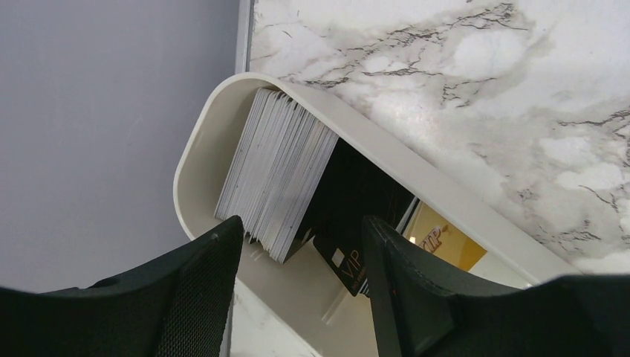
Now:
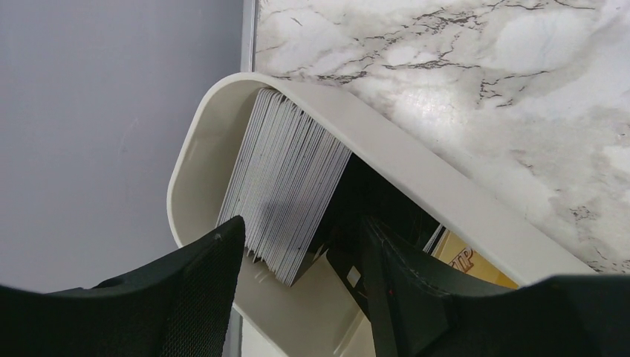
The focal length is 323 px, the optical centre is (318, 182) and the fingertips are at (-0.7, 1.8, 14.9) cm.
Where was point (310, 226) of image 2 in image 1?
[300, 207]
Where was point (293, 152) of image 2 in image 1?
[286, 141]
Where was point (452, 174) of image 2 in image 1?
[420, 162]
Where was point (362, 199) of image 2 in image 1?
[346, 185]
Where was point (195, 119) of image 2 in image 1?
[204, 111]
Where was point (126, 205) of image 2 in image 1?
[130, 195]
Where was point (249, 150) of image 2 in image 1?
[248, 140]
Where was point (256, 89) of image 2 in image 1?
[255, 88]
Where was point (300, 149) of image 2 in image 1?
[293, 139]
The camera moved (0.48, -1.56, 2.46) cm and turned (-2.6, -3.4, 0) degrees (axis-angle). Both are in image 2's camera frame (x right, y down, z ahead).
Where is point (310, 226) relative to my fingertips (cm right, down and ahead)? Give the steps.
In image 1: (300, 207)
Lens distortion: small
With the camera's turn undone = (300, 207) rotated by (2.6, 3.4, 0) degrees = (319, 192)
Shift in y = 192 - 226 = -34 px
Pixels from centre = 192 - 182 = 10 px
Depth = (focal length * move down - pixels from centre * move ahead) / shift = (323 * (-1.56) - 10 * 2.46) / (-34) = (-503.88 - 24.6) / (-34) = -528.48 / (-34) = 15.5 cm
Right of the camera = (x - centre x) * depth / focal length = (310 - 318) * 15.5 / 323 = -0.4 cm
Down from the camera = (y - centre y) * depth / focal length = (226 - 182) * 15.5 / 323 = 2.1 cm
From the fingertips = (right, down, depth) - fingertips = (-0.4, 2.1, 15.5) - (-0.7, 1.8, 14.9) = (0.3, 0.3, 0.6) cm
Between the fingers? yes
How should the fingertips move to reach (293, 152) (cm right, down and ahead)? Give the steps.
In image 1: (286, 141)
Lens distortion: small
With the camera's turn undone = (286, 141) rotated by (2.6, 3.4, 0) degrees = (305, 126)
Shift in y = 126 - 152 = -26 px
Pixels from centre = 126 - 182 = -56 px
Depth = (focal length * move down - pixels from centre * move ahead) / shift = (323 * (-1.56) - (-56) * 2.46) / (-26) = (-503.88 - (-137.76)) / (-26) = -366.12 / (-26) = 14.1 cm
Right of the camera = (x - centre x) * depth / focal length = (293 - 318) * 14.1 / 323 = -1.1 cm
Down from the camera = (y - centre y) * depth / focal length = (152 - 182) * 14.1 / 323 = -1.3 cm
From the fingertips = (right, down, depth) - fingertips = (-1.1, -1.3, 14.1) - (-0.7, 1.8, 14.9) = (-0.4, -3.1, -0.8) cm
Between the fingers? no
